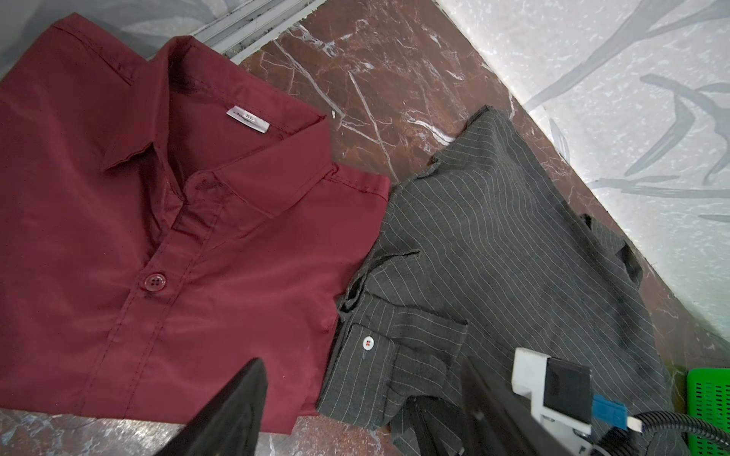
[request] The surface at (326, 78) or the plain shirt at pixel (158, 236), which one's closer?
[reply] the plain shirt at pixel (158, 236)
[request] how far away is the surface at (134, 187) from the camera in this shot
[reply] approximately 0.177 m
[request] Compared with the surface at (622, 286), is the surface at (159, 291) farther from the camera?
[reply] no
[request] Please tell me the depth of the surface at (280, 275) as seen from the camera.
[reply] approximately 0.207 m
[request] Is the separation between the surface at (356, 92) and the camera under 0.1 m?
[reply] no
